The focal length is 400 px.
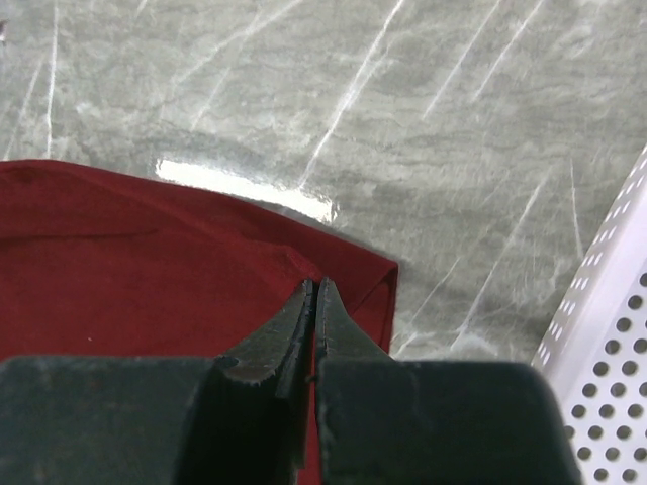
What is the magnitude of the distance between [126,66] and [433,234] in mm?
218

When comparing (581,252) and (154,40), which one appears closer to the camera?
(581,252)

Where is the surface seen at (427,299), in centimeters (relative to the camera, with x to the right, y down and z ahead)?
(5.1, 3.2, 21.4)

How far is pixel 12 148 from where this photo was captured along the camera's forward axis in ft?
0.895

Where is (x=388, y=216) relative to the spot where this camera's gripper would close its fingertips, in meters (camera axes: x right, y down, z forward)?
(0.036, -0.031, 0.068)

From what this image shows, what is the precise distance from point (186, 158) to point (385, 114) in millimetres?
123

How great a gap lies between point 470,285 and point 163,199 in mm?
182

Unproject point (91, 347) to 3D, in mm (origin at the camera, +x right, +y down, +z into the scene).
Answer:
(-158, 70, 259)

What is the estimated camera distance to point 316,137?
225mm

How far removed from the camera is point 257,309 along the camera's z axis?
231 millimetres

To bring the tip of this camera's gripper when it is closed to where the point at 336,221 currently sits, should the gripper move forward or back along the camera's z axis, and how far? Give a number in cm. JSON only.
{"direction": "forward", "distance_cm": 7.4}

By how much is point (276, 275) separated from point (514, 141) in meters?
0.145

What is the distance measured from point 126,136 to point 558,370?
26.3 centimetres

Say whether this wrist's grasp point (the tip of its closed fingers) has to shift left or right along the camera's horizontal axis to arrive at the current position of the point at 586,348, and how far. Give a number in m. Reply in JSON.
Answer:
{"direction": "right", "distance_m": 0.083}

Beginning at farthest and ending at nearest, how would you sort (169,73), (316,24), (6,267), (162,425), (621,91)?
(6,267)
(169,73)
(316,24)
(621,91)
(162,425)

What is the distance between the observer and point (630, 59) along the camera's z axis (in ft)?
0.621

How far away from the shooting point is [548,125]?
0.198 m

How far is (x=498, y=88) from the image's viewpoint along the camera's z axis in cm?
20.3

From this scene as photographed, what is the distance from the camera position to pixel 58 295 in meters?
0.262

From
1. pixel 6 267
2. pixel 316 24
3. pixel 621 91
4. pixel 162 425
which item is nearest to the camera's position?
pixel 162 425

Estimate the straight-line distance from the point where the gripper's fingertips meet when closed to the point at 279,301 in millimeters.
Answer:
85

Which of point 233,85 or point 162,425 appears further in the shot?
point 233,85

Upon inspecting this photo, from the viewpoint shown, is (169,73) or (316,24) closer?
(316,24)

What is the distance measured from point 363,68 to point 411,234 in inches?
3.76

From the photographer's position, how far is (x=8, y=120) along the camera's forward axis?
0.273 m

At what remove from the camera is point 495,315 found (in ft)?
0.676

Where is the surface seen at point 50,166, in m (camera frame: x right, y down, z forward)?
(-0.177, -0.047, 0.247)
